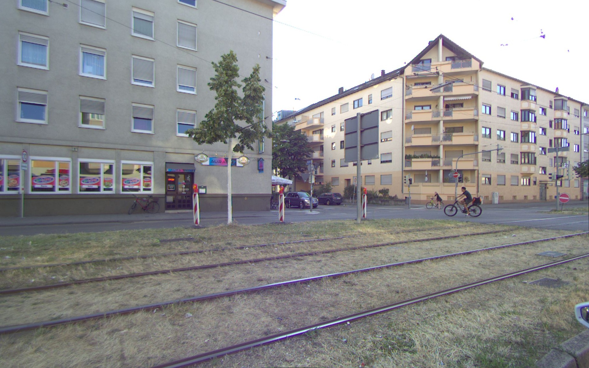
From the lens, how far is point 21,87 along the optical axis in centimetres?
1517

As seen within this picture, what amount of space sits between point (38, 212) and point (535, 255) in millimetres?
20463

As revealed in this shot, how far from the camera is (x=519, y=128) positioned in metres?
40.9

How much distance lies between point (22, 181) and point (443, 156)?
3679 cm

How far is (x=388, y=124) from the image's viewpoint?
39.7 meters

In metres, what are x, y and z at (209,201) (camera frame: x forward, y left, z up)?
(20.15, 5.80, -0.96)

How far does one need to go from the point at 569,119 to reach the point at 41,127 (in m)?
66.8

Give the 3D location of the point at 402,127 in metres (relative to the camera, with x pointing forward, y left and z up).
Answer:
(36.86, -12.95, 6.90)

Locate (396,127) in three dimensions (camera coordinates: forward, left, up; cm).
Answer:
(3862, -1276, 721)

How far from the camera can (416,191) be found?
118 feet

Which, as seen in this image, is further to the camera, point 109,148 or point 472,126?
point 472,126

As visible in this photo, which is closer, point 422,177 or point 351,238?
point 351,238

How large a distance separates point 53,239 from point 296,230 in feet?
20.4

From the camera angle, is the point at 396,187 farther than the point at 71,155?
Yes

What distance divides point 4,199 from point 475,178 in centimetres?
4155

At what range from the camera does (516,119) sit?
4080cm

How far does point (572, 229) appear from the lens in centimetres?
1028

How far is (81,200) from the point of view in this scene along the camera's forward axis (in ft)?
54.0

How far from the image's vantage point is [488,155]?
37570 millimetres

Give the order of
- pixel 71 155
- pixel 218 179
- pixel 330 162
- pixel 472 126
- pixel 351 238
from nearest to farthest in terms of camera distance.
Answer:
pixel 351 238, pixel 71 155, pixel 218 179, pixel 472 126, pixel 330 162

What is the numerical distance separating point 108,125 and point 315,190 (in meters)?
33.7

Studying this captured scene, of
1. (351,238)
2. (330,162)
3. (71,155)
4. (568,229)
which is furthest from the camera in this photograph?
(330,162)

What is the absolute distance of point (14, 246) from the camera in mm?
6422
